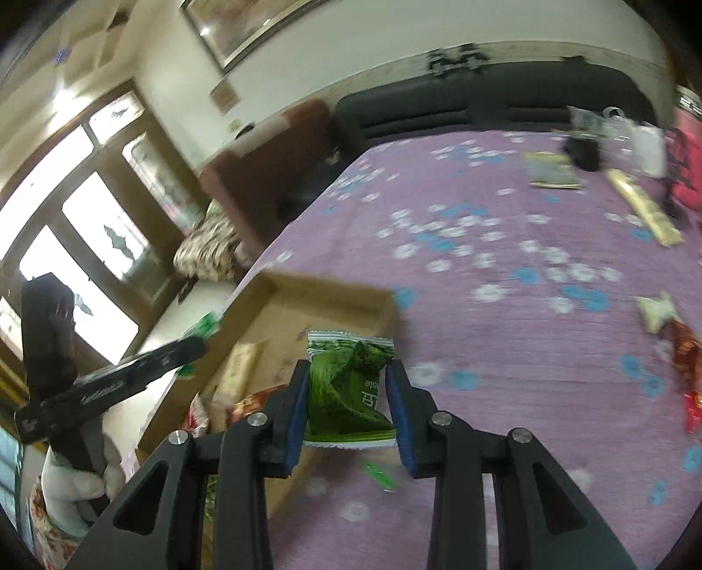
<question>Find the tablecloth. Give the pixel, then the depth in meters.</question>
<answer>(504,280), 0.22 metres</answer>
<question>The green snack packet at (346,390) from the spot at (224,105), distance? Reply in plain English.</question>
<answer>I get 2.69 metres.</answer>
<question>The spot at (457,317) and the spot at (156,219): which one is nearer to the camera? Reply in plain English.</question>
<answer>I'd say the spot at (457,317).</answer>
